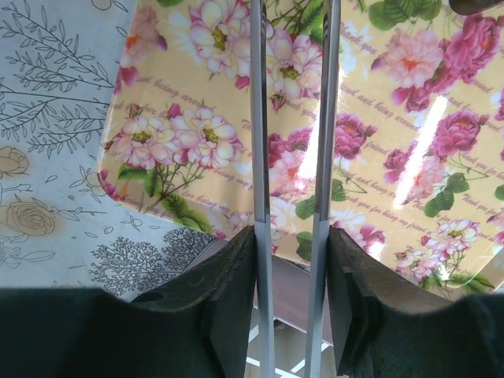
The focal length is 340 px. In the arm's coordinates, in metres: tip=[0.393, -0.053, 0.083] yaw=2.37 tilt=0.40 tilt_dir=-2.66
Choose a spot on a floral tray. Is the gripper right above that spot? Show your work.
Floral tray: pixel (484, 135)
Where the gripper would land: (281, 172)
Offset right in the image ≈ 0.127 m
Offset up in the image ≈ 0.020 m
Image right, in the arm's axes = (cos(yaw), sin(yaw)) = (cos(2.37), sin(2.37)) = (-0.717, 0.697)
Image up, in the arm's axes = (-sin(yaw), cos(yaw)) = (-0.697, -0.717)
Move = offset right × image right + offset up × image up = 0.127 × (-0.717, 0.697) + 0.020 × (-0.697, -0.717) = (-0.105, 0.074) m
Target = tip + move = (0.393, -0.053) + (-0.105, 0.074) = (0.288, 0.021) m
Length of the move = √((-0.105)² + 0.074²) = 0.128 m
Lined up (within 0.02 m)? 0.128 ≥ 0.02, so no
